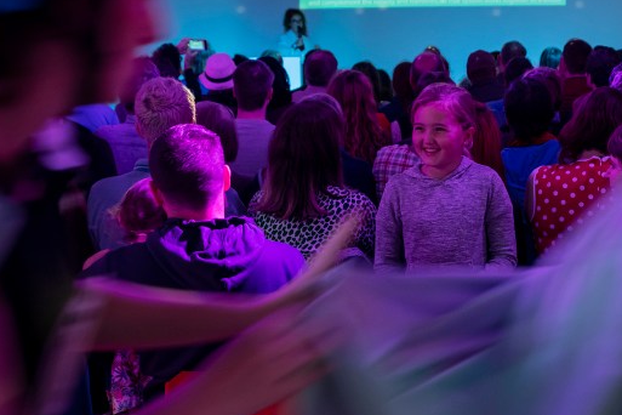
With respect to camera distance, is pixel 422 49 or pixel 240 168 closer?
pixel 240 168

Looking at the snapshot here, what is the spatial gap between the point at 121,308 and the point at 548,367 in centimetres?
56

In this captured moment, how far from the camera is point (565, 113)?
603 cm

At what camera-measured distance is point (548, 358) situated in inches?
43.1

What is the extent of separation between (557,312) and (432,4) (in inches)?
469

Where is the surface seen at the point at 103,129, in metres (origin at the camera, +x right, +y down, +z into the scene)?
(-0.89, -0.34, 4.79)

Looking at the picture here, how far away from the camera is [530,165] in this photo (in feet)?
14.1

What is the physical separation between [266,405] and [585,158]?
3051mm

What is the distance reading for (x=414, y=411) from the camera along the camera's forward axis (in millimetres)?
1191

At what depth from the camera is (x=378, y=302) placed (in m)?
1.27

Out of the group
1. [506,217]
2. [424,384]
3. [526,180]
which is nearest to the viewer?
[424,384]

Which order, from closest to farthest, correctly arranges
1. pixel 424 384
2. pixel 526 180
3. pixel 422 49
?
1. pixel 424 384
2. pixel 526 180
3. pixel 422 49

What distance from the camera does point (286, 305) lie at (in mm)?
1252

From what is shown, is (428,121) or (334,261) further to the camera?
(428,121)

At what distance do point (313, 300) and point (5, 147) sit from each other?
15.1 inches

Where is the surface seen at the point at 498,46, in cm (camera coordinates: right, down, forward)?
(224, -192, 1273)

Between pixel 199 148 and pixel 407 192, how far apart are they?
82 cm

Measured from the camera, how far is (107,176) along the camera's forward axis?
4612 mm

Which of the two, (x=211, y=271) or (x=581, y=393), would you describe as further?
(x=211, y=271)

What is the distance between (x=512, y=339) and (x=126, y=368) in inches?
91.1

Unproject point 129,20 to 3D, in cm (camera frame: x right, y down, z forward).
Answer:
(-16, -17, 101)

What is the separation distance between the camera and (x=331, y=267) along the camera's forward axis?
1.37 metres

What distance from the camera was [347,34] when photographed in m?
12.8
